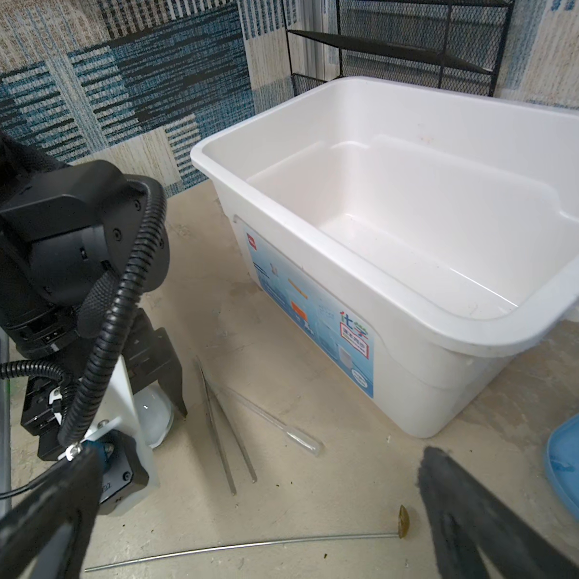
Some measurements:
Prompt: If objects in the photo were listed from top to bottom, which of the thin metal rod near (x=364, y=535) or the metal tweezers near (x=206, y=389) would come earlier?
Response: The metal tweezers

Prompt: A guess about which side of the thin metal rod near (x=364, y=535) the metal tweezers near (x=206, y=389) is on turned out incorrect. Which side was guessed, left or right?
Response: Right

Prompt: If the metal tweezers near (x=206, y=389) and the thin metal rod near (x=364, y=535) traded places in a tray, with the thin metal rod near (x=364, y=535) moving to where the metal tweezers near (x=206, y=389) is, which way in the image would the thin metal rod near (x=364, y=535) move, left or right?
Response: Left

